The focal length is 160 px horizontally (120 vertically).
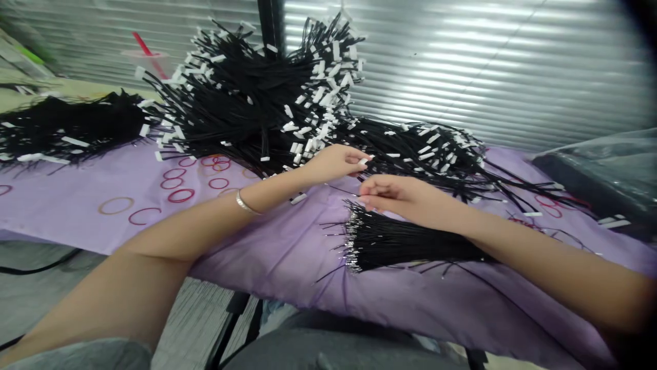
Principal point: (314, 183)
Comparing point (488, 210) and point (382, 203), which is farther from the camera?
point (488, 210)

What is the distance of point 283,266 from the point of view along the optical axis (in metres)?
0.218

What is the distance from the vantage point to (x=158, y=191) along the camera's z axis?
0.959 ft

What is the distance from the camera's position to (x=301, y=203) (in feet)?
0.969

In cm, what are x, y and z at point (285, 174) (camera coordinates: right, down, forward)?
(-3.8, -1.6, 20.9)

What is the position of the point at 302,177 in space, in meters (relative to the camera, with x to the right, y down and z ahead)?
(-0.017, -0.012, 0.210)

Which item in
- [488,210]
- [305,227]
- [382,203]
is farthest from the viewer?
[488,210]

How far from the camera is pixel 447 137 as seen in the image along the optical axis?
411 mm

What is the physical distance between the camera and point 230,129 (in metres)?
0.336

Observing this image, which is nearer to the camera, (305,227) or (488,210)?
(305,227)

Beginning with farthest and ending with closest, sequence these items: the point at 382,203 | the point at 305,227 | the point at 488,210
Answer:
the point at 488,210 → the point at 305,227 → the point at 382,203

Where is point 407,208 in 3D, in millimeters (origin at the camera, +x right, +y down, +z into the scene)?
(101, 35, 179)

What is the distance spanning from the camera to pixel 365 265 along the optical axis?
226 millimetres

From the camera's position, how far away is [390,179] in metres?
0.188

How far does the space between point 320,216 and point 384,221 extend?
0.108 m

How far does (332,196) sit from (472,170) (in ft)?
1.177

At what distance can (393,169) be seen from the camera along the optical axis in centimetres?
38.0

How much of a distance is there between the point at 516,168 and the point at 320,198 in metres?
0.549

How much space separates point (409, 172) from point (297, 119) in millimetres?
295

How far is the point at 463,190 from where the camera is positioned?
1.166ft

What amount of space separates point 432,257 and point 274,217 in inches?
10.13

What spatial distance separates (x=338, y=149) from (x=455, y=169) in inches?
14.02
